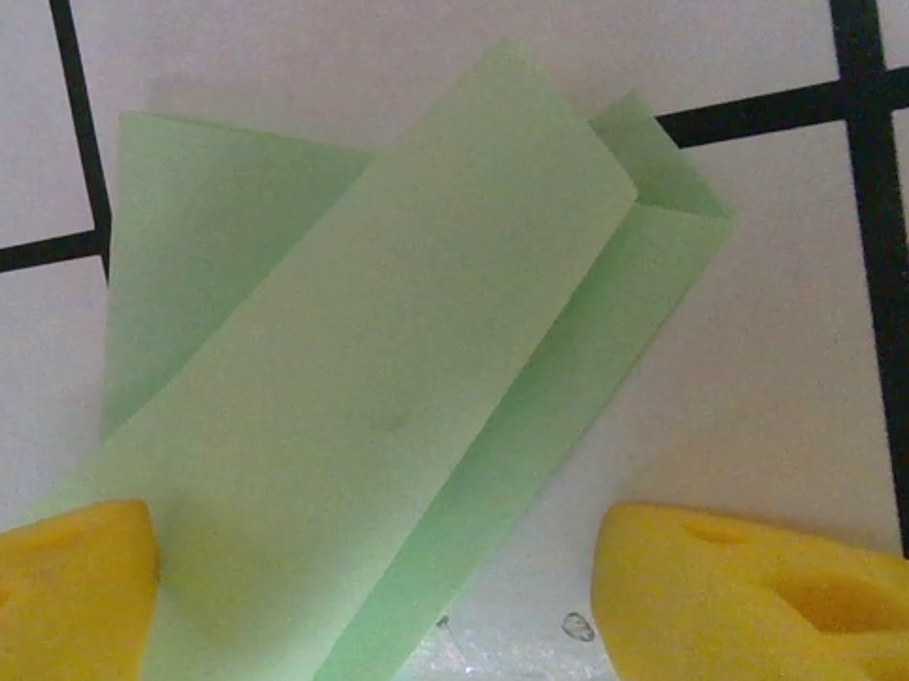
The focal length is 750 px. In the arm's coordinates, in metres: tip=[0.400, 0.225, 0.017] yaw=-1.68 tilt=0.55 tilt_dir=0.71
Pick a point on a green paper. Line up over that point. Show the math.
Green paper: at (304, 440)
Where the gripper would land: (381, 535)
Error right in the image ≈ -0.009 m
Error up in the image ≈ 0.012 m
Image right, in the arm's axes = (cos(yaw), sin(yaw)) = (cos(-1.68), sin(-1.68)) = (-0.109, -0.994)
Image up, in the arm's axes = (-sin(yaw), cos(yaw)) = (0.994, -0.109)
Move = error right × image right + error up × image up = -0.009 × (-0.109, -0.994) + 0.012 × (0.994, -0.109) = (0.013, 0.008) m
New position = tip + move = (0.400, 0.225) + (0.013, 0.008) = (0.413, 0.233) m
Distance to move = √(0.013² + 0.008²) = 0.015 m
Lined up before the move (within 0.02 m)? 0.015 < 0.02, so yes
